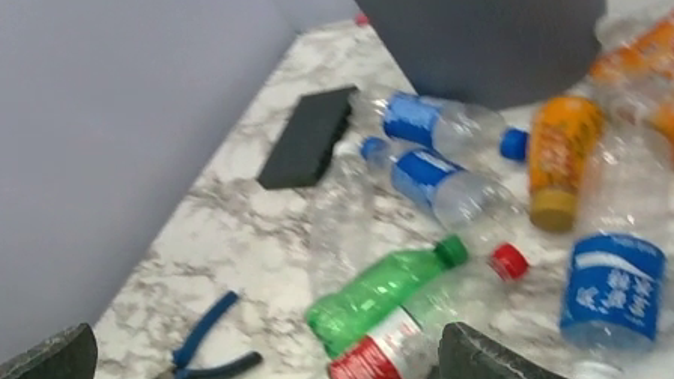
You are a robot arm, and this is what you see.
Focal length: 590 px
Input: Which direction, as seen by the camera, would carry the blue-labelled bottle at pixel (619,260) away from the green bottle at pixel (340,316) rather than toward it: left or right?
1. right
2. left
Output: 1
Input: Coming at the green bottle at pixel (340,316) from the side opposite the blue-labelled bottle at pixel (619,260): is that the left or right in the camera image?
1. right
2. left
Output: 2
